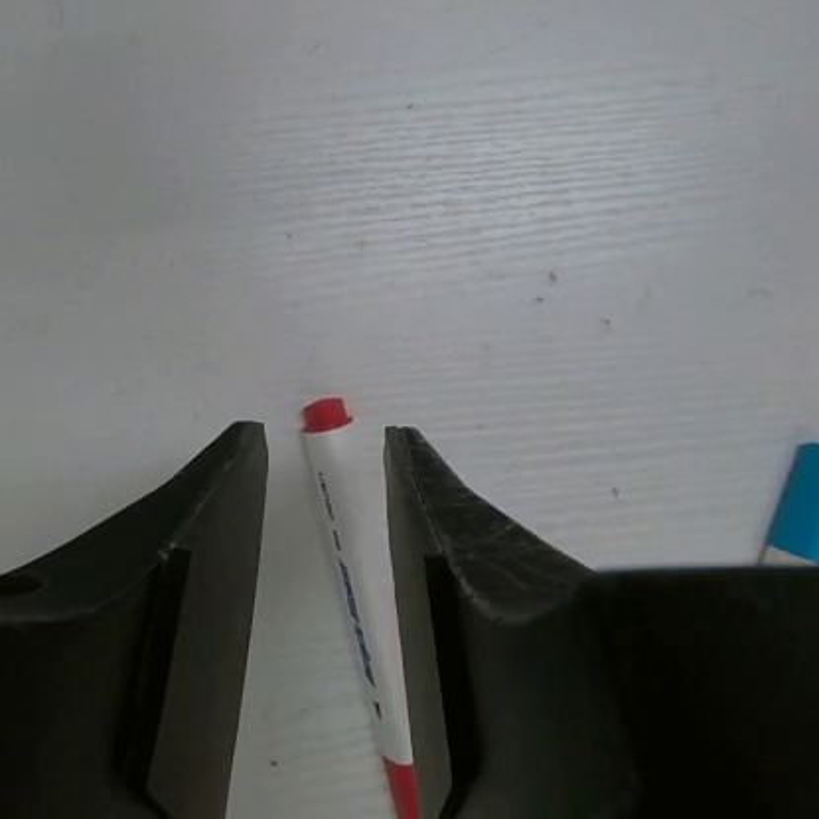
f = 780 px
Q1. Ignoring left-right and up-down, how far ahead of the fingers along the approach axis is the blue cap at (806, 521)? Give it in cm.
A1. 1.0 cm

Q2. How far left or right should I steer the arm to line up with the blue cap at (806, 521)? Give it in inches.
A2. Right by 4.9 in

